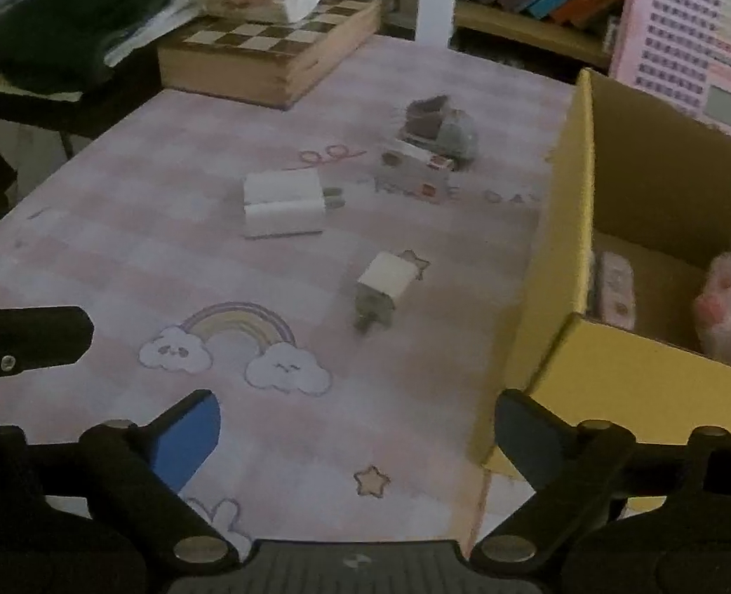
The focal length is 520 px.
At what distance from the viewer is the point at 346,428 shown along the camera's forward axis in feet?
0.827

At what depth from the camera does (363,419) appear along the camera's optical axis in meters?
0.257

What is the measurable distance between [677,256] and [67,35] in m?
0.599

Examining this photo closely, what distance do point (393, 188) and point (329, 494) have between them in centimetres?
23.1

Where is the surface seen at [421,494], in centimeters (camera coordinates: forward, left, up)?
(23.2, -2.6, -9.2)

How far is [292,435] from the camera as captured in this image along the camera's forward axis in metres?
0.247

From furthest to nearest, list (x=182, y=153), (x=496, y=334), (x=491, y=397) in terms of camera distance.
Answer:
1. (x=182, y=153)
2. (x=496, y=334)
3. (x=491, y=397)

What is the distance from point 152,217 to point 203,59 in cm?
18.8

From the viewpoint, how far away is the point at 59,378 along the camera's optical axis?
0.832ft

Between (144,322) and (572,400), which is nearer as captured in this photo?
(572,400)

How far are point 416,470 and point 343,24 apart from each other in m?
0.445

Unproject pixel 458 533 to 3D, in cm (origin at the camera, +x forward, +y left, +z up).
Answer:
(22.0, -4.2, -10.8)

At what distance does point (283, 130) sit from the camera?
42.6 cm

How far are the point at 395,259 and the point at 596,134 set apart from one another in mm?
164

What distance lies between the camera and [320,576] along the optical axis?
0.175ft

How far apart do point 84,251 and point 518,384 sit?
0.283m

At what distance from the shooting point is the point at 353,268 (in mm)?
324

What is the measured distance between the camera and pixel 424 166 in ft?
1.171

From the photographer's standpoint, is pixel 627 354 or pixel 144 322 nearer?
pixel 627 354

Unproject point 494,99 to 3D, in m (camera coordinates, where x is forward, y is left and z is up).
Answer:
(0.492, -0.131, 0.197)

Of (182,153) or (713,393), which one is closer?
(713,393)

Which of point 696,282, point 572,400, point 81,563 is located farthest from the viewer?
point 696,282

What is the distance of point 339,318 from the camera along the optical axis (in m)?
0.298
